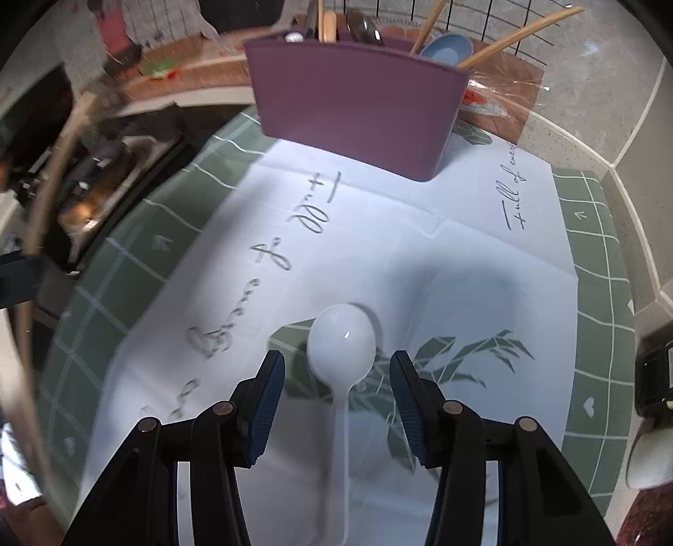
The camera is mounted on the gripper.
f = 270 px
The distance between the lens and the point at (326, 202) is 0.193 meters.
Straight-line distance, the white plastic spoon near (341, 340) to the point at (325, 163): 0.152 meters.
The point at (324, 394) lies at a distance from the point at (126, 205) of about 0.249 meters.
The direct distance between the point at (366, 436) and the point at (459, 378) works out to 0.062 meters.
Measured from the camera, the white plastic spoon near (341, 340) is 0.135 meters away.
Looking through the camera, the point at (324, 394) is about 0.129 meters away.
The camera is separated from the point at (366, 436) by 0.117 meters.
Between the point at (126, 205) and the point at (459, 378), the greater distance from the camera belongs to the point at (126, 205).
